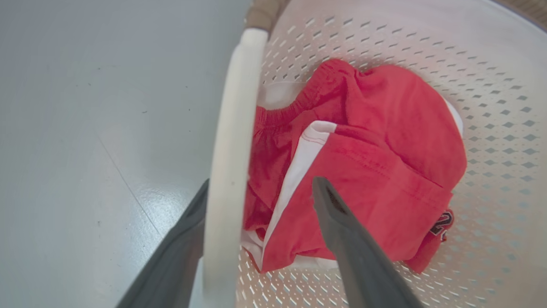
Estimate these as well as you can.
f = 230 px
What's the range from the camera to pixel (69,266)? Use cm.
Roughly 19.7 cm from the viewpoint.
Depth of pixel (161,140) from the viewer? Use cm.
It's roughly 21.1 cm from the lens.
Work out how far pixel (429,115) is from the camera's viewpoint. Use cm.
The depth is 18.4 cm.
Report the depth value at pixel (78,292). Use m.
Somewhere near 0.199 m.
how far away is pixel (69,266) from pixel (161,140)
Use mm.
approx 139 mm
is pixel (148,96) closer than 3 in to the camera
no
